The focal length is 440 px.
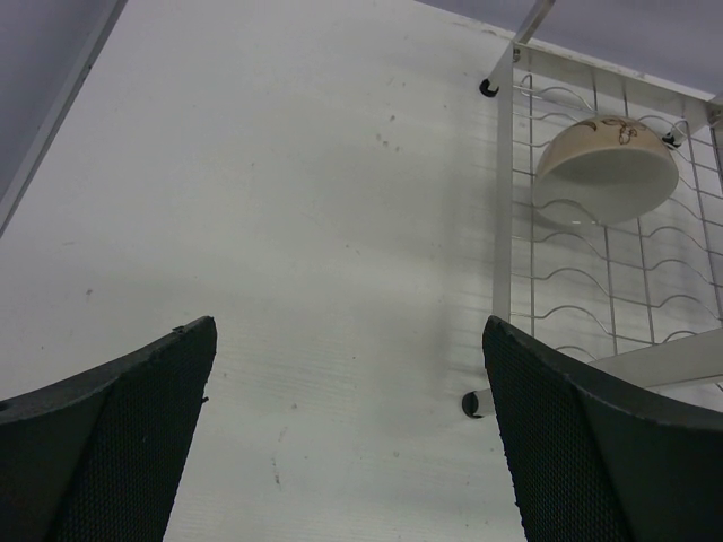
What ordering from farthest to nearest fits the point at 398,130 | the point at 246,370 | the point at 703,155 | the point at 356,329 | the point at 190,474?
the point at 703,155 → the point at 398,130 → the point at 356,329 → the point at 246,370 → the point at 190,474

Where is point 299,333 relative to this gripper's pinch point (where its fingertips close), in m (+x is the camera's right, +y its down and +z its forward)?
(-0.051, 0.027, 0.234)

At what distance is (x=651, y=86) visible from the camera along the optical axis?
50.9 centimetres

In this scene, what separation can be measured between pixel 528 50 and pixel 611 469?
50.5cm

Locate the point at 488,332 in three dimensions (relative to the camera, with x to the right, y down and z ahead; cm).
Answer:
(4.0, 1.9, 14.6)

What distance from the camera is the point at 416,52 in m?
0.538

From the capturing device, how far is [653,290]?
0.423 metres

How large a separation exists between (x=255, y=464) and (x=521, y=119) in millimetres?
473

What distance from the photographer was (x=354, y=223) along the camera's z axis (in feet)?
1.421

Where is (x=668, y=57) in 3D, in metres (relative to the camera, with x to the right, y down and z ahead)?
(0.421, -0.306, 0.612)

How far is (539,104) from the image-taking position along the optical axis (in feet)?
1.783

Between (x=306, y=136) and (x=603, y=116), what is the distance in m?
0.279

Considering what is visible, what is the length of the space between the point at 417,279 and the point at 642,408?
0.350 metres

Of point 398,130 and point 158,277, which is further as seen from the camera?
point 398,130

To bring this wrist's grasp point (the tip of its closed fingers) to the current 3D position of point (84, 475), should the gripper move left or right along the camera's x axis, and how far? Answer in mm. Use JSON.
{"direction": "left", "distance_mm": 44}

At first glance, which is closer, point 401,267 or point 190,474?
point 190,474

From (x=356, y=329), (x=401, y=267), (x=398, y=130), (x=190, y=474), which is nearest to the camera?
(x=190, y=474)

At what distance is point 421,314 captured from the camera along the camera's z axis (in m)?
0.413

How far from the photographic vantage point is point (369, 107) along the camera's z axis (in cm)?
49.1

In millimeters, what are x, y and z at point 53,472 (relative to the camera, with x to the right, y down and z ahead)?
(-53, 33, 73)

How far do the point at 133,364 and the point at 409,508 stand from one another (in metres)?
0.309

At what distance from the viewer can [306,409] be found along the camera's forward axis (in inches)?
14.19

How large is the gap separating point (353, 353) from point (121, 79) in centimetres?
35.8

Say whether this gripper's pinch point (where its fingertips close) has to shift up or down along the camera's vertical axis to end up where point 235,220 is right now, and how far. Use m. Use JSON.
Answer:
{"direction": "up", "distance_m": 0.074}

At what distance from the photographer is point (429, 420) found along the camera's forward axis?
0.378 m

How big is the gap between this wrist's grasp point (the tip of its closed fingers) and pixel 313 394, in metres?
0.233
